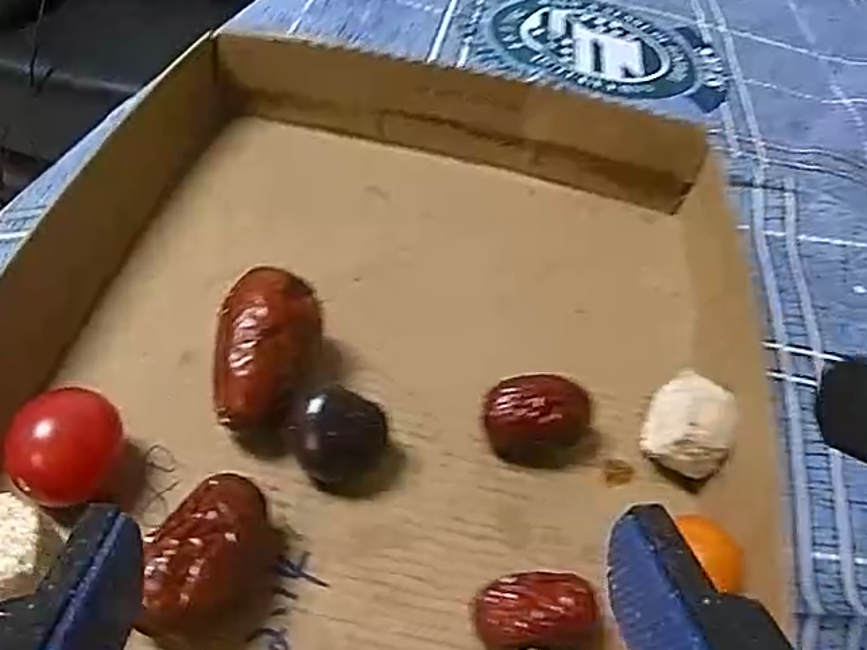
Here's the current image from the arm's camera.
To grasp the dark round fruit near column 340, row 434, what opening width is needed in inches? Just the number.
0.9
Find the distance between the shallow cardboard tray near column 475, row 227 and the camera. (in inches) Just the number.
11.6
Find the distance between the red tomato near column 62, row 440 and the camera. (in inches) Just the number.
7.3
